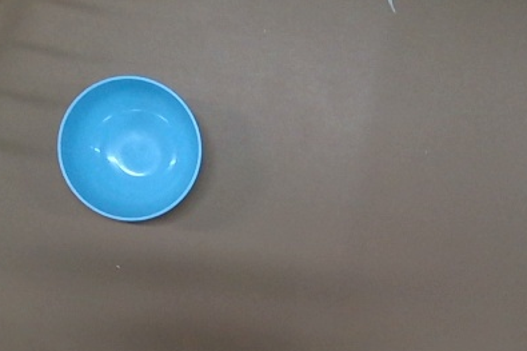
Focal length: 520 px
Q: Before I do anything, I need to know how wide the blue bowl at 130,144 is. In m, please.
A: 0.134 m
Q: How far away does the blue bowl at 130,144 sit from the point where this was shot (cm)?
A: 52.0 cm
